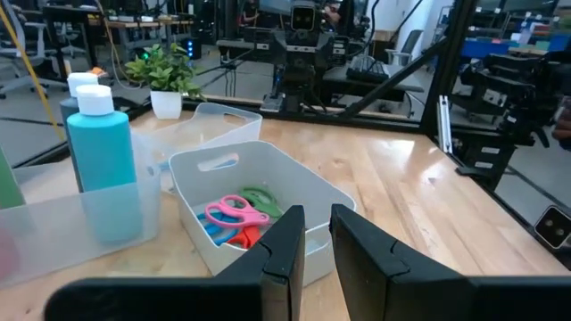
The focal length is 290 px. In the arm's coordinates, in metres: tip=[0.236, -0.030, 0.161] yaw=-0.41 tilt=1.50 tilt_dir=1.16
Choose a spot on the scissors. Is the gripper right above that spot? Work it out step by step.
Scissors: at (236, 214)
Going straight down, the gripper lands: below the picture
Error right in the picture ≈ -0.058 m
Error up in the picture ≈ 0.202 m
Picture right, in the arm's axes = (cos(yaw), sin(yaw)) = (cos(-0.41), sin(-0.41)) = (0.917, -0.399)
Picture up, in the arm's axes = (-sin(yaw), cos(yaw)) = (0.399, 0.917)
Move = error right × picture right + error up × picture up = -0.058 × (0.917, -0.399) + 0.202 × (0.399, 0.917) = (0.027, 0.208) m
Target = tip + move = (0.236, -0.030) + (0.027, 0.208) = (0.263, 0.178) m
Distance to move = √(0.027² + 0.208²) = 0.210 m
Lined up (within 0.02 m)? 0.210 ≥ 0.02, so no
